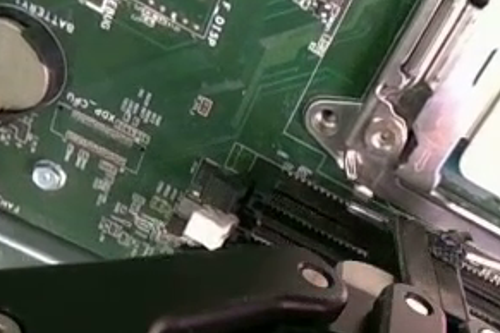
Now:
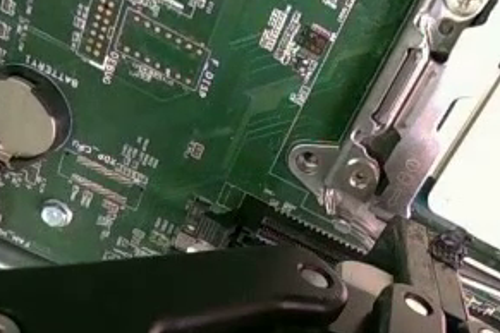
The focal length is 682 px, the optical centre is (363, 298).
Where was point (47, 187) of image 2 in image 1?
[39, 146]
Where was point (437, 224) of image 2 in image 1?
[467, 192]
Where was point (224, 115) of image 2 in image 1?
[235, 67]
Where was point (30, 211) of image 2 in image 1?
[20, 173]
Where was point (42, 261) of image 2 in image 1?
[32, 230]
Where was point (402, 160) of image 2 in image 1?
[433, 119]
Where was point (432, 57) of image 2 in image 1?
[470, 1]
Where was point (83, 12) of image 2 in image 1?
out of view
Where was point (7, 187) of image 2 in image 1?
out of view
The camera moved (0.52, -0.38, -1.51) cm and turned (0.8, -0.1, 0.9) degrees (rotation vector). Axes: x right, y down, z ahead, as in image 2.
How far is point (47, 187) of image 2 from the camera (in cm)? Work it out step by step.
Match in image 1: (39, 146)
Lens distortion: small
Corrected for the turn = (39, 146) rotated by (-0.8, 0.1, -0.9) degrees = (39, 161)
Shift in y = 161 - 187 = -26 px
Pixels from centre = 161 - 298 = -137 px
Depth = (focal length * move down - pixels from centre * move ahead) / shift = (682 * (-0.38) - (-137) * (-1.51)) / (-26) = (-259.16 - 206.87) / (-26) = -466.03 / (-26) = 17.9 cm
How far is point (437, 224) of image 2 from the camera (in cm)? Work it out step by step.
Match in image 1: (467, 192)
Lens distortion: small
Corrected for the turn = (467, 192) rotated by (-0.8, 0.1, -0.9) degrees = (466, 200)
Shift in x = 466 - 437 = 29 px
Pixels from centre = 466 - 363 = 103 px
Depth = (focal length * move right - pixels from centre * move ahead) / shift = (682 * 0.52 - 103 * (-1.51)) / 29 = (354.64 - (-155.53)) / 29 = 510.17 / 29 = 17.6 cm
